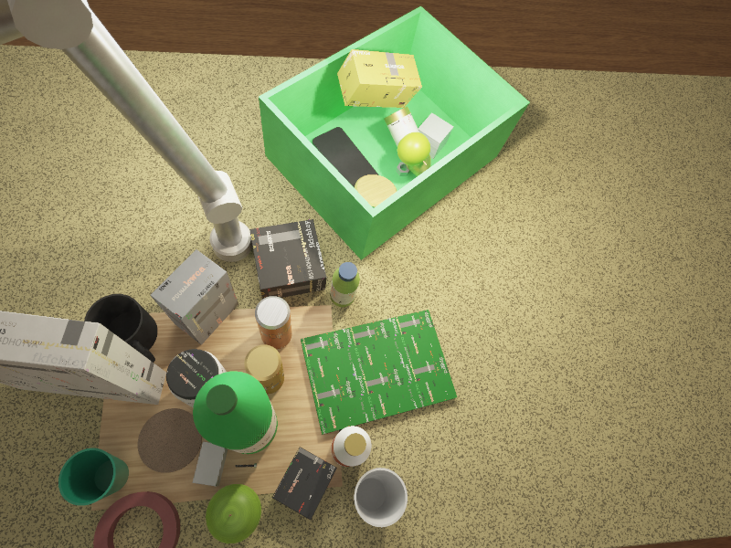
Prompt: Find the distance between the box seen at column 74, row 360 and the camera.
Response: Around 52.1 cm.

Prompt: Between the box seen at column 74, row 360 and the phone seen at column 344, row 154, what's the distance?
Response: Around 64.9 cm, point to point.

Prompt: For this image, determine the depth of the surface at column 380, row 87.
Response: Looks like 84.5 cm.

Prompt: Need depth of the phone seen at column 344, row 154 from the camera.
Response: 100.2 cm or so.

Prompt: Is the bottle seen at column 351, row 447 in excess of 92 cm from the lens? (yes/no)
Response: No

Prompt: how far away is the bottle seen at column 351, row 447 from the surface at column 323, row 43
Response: I'd say 183.5 cm.

